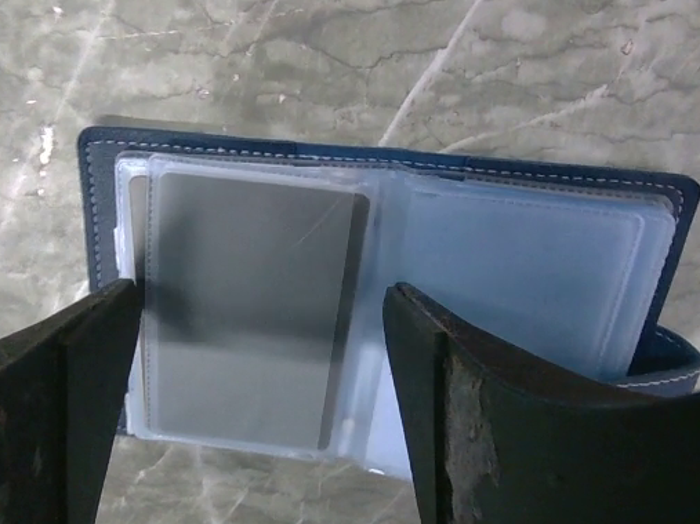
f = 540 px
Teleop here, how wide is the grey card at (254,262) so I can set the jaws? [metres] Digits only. 0.057
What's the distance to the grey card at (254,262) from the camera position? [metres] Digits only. 0.147
